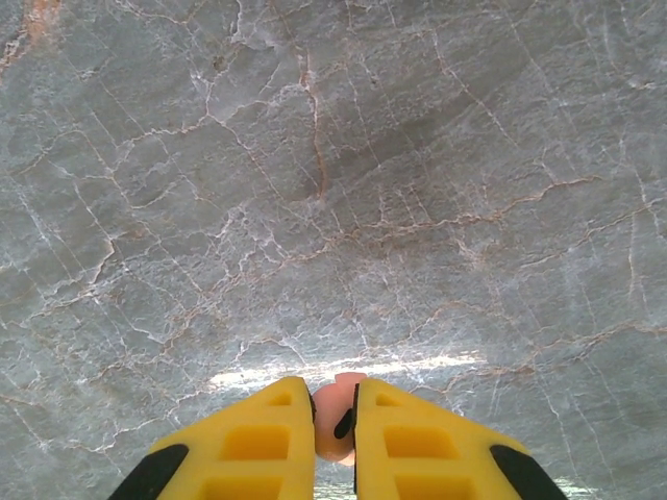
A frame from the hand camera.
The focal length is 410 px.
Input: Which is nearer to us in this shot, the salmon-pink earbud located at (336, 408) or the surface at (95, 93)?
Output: The salmon-pink earbud located at (336, 408) is the nearer one.
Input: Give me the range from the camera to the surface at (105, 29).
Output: 0.123 meters, roughly.
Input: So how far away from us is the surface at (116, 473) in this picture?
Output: The surface at (116, 473) sits about 0.169 meters away.
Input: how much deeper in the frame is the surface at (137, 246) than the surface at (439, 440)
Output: Estimated 0.071 meters.
